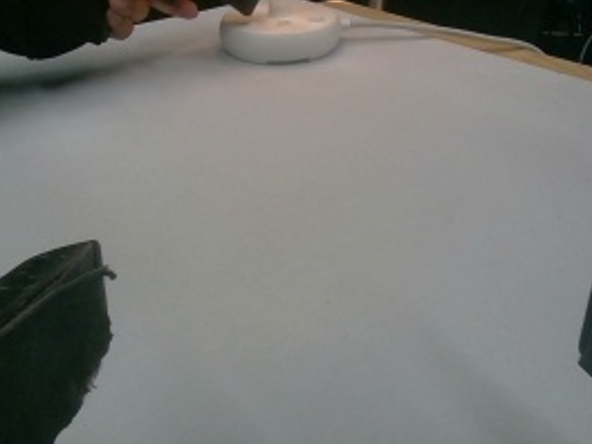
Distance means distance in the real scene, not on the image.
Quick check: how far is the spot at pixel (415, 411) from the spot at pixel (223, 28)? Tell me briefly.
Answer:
Roughly 0.404 meters.
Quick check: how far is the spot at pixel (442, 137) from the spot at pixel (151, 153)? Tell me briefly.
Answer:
Roughly 0.198 meters.
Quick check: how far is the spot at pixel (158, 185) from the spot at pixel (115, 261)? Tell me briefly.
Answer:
Roughly 0.068 meters.
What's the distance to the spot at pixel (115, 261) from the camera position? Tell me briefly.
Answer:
Around 0.242 meters.
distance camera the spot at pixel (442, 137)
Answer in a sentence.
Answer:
The depth is 0.335 meters.
